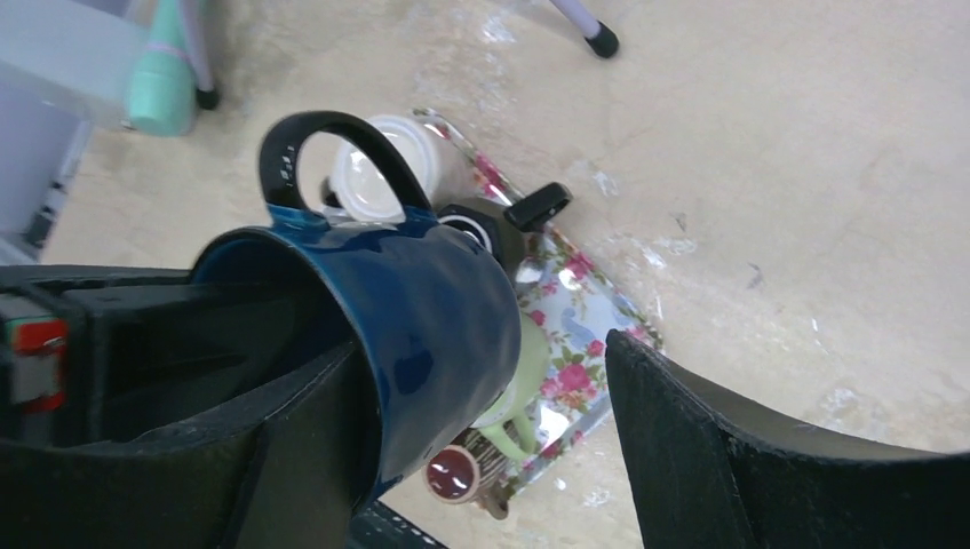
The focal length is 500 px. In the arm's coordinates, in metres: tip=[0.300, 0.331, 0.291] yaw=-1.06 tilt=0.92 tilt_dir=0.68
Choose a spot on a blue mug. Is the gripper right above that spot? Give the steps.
Blue mug: at (419, 302)
Going straight down, the gripper lands at: (511, 360)
Gap right in the picture ≈ -0.017 m
Gap up in the picture ≈ 0.020 m
Picture right, in the arm's axes = (cos(yaw), sin(yaw)) = (cos(-1.06), sin(-1.06)) = (0.489, -0.872)
Picture up, in the arm's axes = (-sin(yaw), cos(yaw)) = (0.872, 0.489)
Move = gap right · picture right + gap up · picture up = -0.017 · (0.489, -0.872) + 0.020 · (0.872, 0.489) = (0.009, 0.025) m
Target = tip + move = (0.300, 0.331) + (0.009, 0.025) = (0.309, 0.356) m
Distance to move = √(0.009² + 0.025²) = 0.027 m
Lined up (within 0.02 m)? 0.027 ≥ 0.02, so no
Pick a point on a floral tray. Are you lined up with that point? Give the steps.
Floral tray: at (574, 303)
Going straight down, the gripper lands at: (511, 360)
Gap right in the picture ≈ 0.010 m
Gap up in the picture ≈ 0.031 m
Picture right, in the arm's axes = (cos(yaw), sin(yaw)) = (cos(-1.06), sin(-1.06)) = (0.489, -0.872)
Picture up, in the arm's axes = (-sin(yaw), cos(yaw)) = (0.872, 0.489)
Move = gap right · picture right + gap up · picture up = 0.010 · (0.489, -0.872) + 0.031 · (0.872, 0.489) = (0.032, 0.006) m
Target = tip + move = (0.300, 0.331) + (0.032, 0.006) = (0.332, 0.337) m
Distance to move = √(0.032² + 0.006²) = 0.033 m
Lined up (within 0.02 m)? 0.033 ≥ 0.02, so no
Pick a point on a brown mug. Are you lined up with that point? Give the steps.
Brown mug: at (462, 471)
Going straight down, the gripper lands at: (511, 360)
Gap right in the picture ≈ -0.063 m
Gap up in the picture ≈ -0.087 m
Picture right, in the arm's axes = (cos(yaw), sin(yaw)) = (cos(-1.06), sin(-1.06)) = (0.489, -0.872)
Picture up, in the arm's axes = (-sin(yaw), cos(yaw)) = (0.872, 0.489)
Move = gap right · picture right + gap up · picture up = -0.063 · (0.489, -0.872) + (-0.087) · (0.872, 0.489) = (-0.107, 0.012) m
Target = tip + move = (0.300, 0.331) + (-0.107, 0.012) = (0.193, 0.343) m
Distance to move = √((-0.107)² + 0.012²) = 0.108 m
Lined up (within 0.02 m)? 0.108 ≥ 0.02, so no
